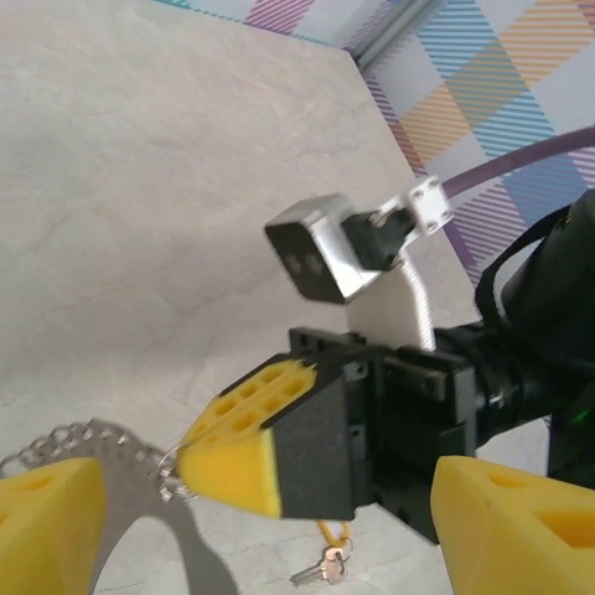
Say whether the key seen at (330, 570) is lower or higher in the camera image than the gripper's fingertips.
lower
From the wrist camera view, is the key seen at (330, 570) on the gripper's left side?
no
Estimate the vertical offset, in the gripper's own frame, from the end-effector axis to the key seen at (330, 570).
down 26.6 centimetres
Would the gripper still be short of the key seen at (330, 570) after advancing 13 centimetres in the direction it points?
yes
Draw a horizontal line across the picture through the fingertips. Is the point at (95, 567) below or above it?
below
